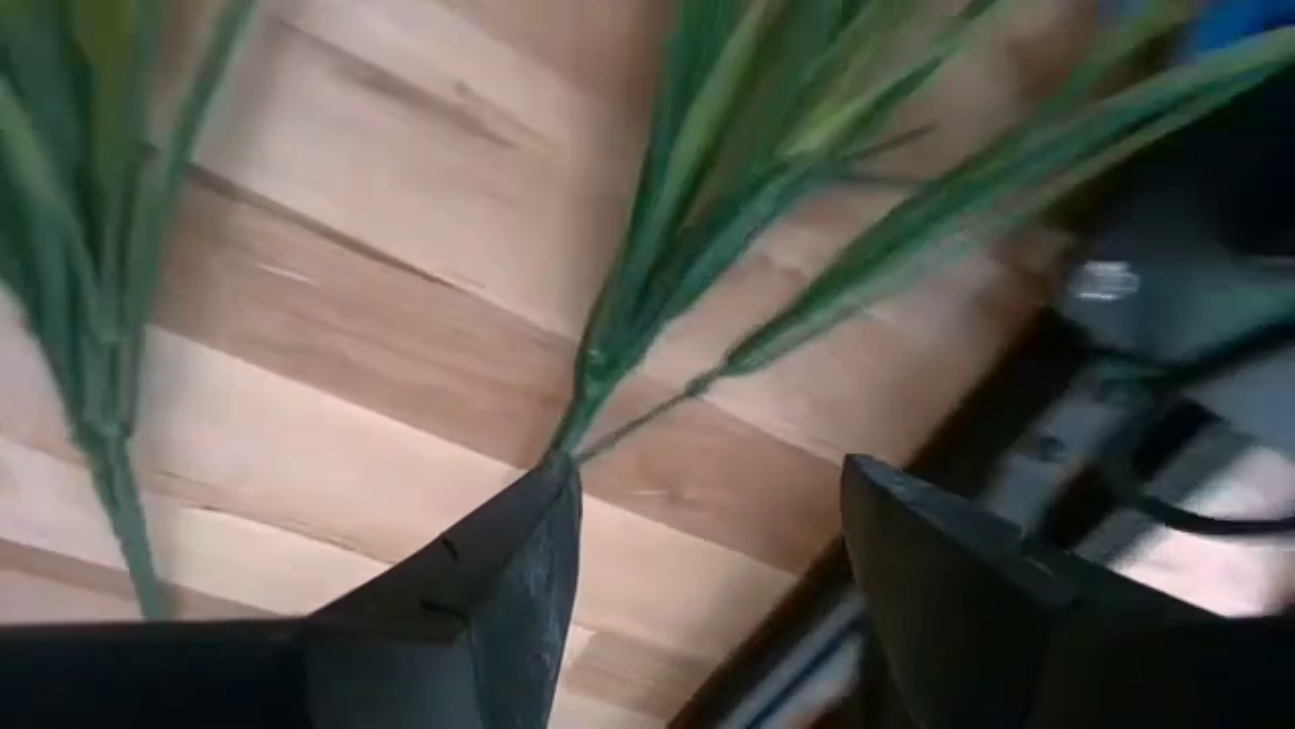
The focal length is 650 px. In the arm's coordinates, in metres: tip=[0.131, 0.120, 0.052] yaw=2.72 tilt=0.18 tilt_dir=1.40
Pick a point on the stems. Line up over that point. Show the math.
Stems: at (668, 244)
Going straight down, the gripper lands at: (692, 311)
Error right in the picture ≈ -0.006 m
Error up in the picture ≈ 0.019 m
Picture right, in the arm's axes = (cos(yaw), sin(yaw)) = (cos(2.72), sin(2.72)) = (-0.912, 0.409)
Picture up, in the arm's axes = (-sin(yaw), cos(yaw)) = (-0.409, -0.912)
Move = error right × picture right + error up × picture up = -0.006 × (-0.912, 0.409) + 0.019 × (-0.409, -0.912) = (-0.002, -0.020) m
Goal = tip + move = (0.131, 0.120) + (-0.002, -0.020) = (0.129, 0.100) m
Distance to move = √((-0.002)² + (-0.020)²) = 0.02010 m
Lined up to begin with (within 0.02 m)? 0.02010 ≥ 0.02, so no
